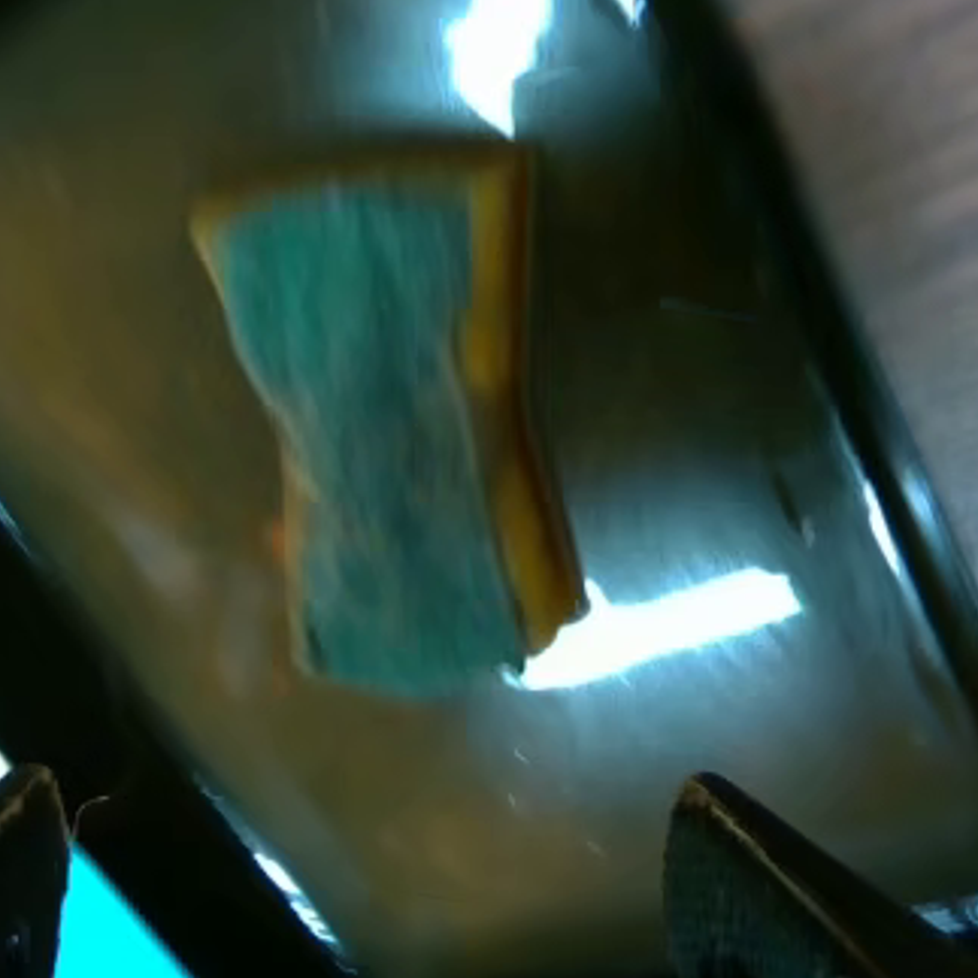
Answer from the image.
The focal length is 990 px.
I need to know whether the sponge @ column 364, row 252 is less than 2 inches from the hand's fingertips.
no
